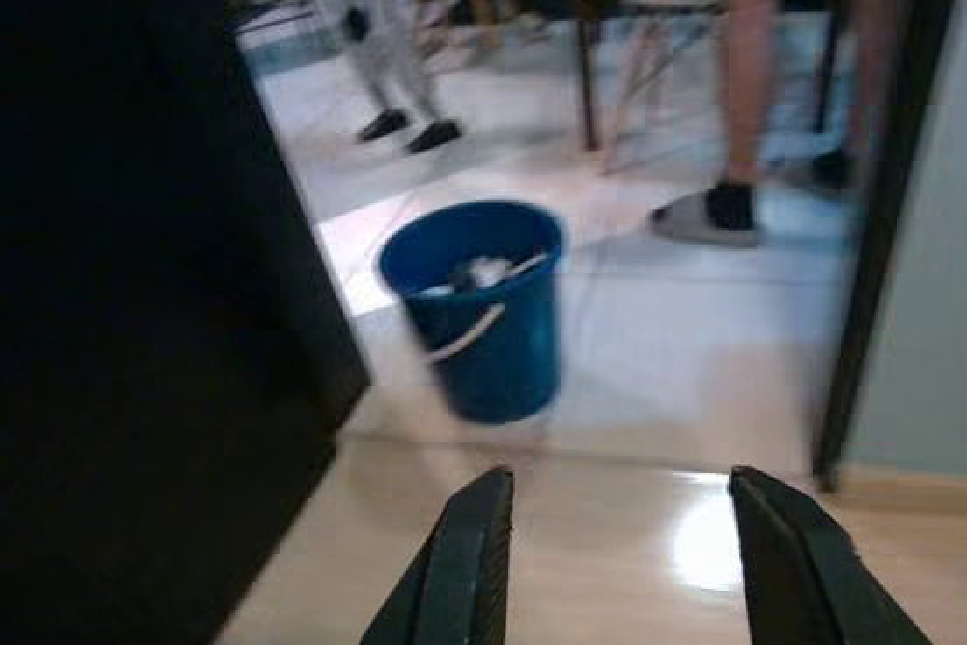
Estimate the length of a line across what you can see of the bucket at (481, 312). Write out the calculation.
True span ≈ 23.5 cm
Edges: (403, 312), (557, 312)
Span in pixels = 557 − 403 = 154 px
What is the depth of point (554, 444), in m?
1.155
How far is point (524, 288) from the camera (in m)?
1.013
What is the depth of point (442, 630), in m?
0.074
